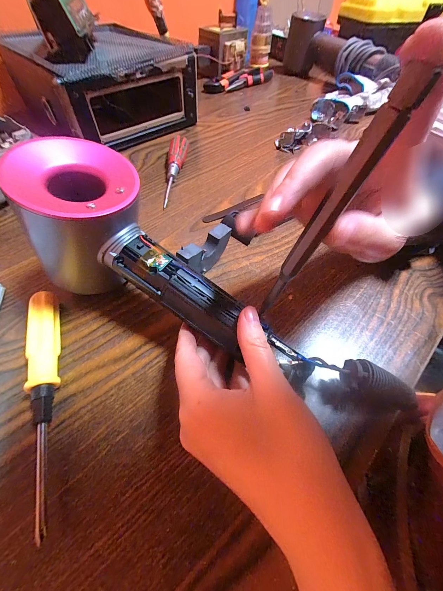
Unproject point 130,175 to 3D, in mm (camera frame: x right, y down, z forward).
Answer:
(-63, -83, 166)

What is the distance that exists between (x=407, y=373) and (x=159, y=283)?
202 mm

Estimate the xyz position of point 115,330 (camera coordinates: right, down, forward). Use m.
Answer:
(-0.089, 0.028, 0.205)

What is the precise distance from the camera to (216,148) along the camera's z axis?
382 millimetres

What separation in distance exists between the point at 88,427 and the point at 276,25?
0.971 m

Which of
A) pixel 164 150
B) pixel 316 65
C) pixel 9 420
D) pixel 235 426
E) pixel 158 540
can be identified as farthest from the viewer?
pixel 316 65

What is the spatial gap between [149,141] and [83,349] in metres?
0.337

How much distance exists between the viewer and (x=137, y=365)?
0.625 feet

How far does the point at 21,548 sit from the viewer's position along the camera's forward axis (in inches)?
5.27

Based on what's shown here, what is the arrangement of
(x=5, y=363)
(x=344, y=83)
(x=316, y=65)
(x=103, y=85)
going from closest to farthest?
(x=5, y=363), (x=103, y=85), (x=344, y=83), (x=316, y=65)

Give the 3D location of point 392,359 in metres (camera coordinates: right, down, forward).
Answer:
(0.138, 0.051, 0.202)

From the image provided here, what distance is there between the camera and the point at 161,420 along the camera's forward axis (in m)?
0.171

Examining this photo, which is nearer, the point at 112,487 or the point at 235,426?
the point at 235,426

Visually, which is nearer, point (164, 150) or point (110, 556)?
point (110, 556)

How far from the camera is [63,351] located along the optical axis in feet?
0.634

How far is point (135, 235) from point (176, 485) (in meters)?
0.162

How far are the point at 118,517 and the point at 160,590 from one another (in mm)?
39

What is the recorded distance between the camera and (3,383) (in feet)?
0.584

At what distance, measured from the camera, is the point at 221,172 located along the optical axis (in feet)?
1.143

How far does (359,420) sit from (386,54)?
2.141ft

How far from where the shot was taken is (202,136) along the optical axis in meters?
0.403

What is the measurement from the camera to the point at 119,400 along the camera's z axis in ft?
0.579

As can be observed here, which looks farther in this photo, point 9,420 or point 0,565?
point 9,420
